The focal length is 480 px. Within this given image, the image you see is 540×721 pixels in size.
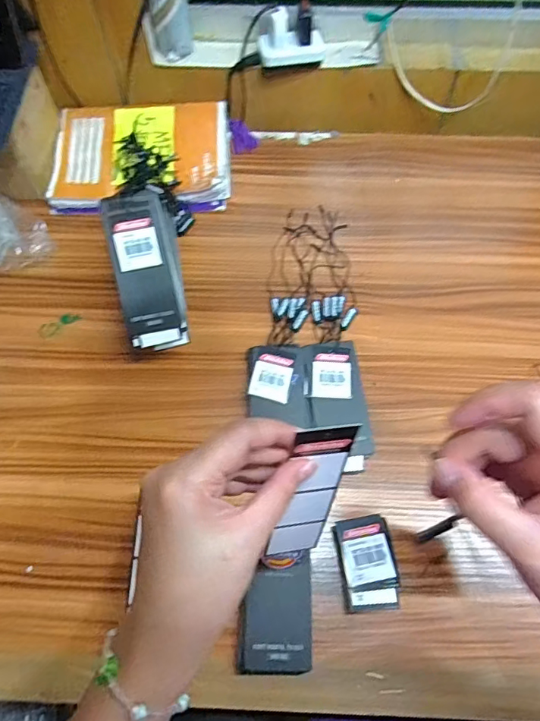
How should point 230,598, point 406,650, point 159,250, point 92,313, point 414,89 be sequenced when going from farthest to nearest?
1. point 414,89
2. point 92,313
3. point 159,250
4. point 406,650
5. point 230,598

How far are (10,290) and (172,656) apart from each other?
0.417m

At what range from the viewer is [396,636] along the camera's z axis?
0.368 meters

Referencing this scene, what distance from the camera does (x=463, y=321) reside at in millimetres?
506

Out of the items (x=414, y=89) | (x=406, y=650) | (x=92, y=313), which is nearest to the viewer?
(x=406, y=650)

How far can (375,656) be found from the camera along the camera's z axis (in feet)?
1.200

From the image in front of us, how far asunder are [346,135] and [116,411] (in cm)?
44.4

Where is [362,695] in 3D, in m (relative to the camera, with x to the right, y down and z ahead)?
(0.069, 0.250, 0.358)

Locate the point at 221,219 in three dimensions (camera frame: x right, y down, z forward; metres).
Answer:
(-0.056, -0.162, 0.551)

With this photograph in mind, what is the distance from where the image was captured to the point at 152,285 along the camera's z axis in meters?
0.426

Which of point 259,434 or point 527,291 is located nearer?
point 259,434

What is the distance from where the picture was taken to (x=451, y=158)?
0.593m

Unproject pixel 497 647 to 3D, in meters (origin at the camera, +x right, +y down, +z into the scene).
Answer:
(0.174, 0.219, 0.366)

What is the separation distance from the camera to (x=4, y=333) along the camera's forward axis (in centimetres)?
48.7

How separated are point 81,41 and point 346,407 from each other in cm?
49.9

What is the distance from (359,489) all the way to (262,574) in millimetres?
110

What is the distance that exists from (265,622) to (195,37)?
63.7 cm

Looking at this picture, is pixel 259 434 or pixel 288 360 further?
pixel 288 360

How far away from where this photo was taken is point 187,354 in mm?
480

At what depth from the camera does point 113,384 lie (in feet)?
1.535

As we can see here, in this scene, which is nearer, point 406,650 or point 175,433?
point 406,650

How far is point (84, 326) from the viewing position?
1.616 feet

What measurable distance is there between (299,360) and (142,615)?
271 mm
